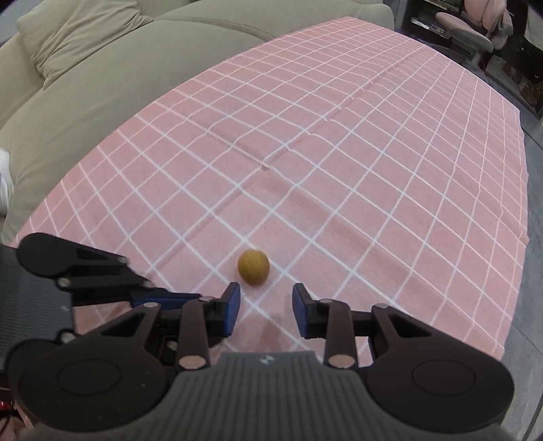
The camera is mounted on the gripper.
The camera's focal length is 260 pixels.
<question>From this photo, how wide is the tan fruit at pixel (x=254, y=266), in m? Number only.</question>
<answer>0.027</answer>
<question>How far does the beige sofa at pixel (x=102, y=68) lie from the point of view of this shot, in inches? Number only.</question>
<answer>16.7</answer>
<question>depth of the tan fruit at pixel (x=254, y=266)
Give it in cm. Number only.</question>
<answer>19.5</answer>
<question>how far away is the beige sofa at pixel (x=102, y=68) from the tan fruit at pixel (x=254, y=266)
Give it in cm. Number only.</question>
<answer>62.1</answer>
